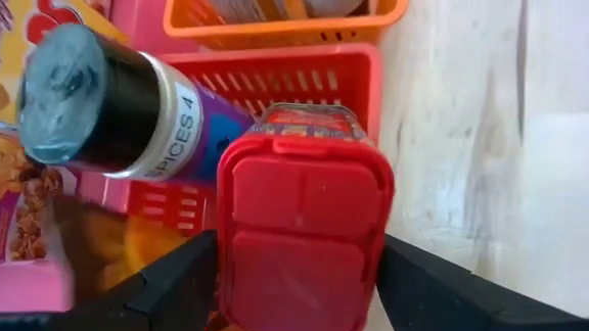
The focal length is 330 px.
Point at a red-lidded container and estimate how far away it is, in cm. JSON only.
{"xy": [304, 221], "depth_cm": 9.2}
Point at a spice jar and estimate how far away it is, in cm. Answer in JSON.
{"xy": [115, 102], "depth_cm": 9.6}
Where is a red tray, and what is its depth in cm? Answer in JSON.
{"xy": [345, 76], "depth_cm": 14.4}
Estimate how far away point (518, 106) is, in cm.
16.3
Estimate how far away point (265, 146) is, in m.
0.089
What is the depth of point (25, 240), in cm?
20.3
